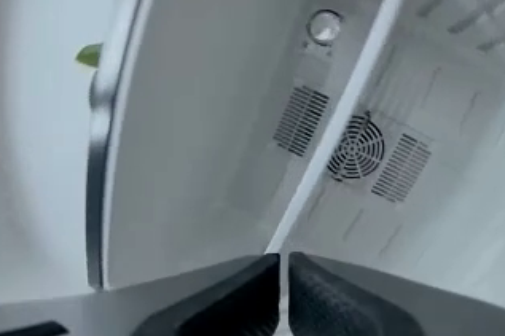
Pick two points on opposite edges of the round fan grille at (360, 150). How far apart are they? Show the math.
Physical span ~ 8.0 cm
Opposite edges: (347, 178), (373, 123)
Span in pixels = sqrt((373 - 347)**2 + (178 - 123)**2) = 61 px
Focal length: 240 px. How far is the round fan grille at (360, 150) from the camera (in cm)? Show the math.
Distance from the camera = focal length * physical span / span in pixels = 240 * 8.0 / 61 = 31.5 cm
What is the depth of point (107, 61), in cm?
11.2
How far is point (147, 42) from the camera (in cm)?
11.4
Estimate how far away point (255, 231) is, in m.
0.330
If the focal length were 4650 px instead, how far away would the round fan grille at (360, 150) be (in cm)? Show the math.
Distance from the camera = focal length * physical span / span in pixels = 4650 * 8.0 / 61 = 609.8 cm
